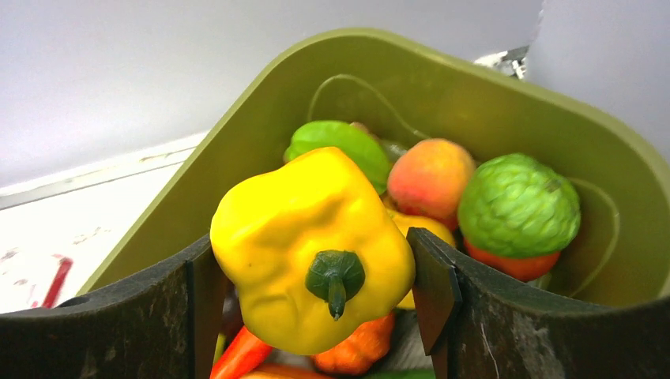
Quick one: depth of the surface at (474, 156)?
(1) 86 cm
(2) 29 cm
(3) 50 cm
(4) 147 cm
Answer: 2
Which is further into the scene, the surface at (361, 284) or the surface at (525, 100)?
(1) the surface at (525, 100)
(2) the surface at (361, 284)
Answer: 1
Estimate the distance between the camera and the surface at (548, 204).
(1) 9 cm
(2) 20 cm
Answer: 2
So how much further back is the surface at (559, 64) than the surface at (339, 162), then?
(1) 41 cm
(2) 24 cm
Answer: 2
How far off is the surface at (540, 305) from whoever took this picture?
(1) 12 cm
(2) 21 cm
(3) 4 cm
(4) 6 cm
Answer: 4
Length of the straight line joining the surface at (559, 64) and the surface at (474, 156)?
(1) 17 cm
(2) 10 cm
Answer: 1
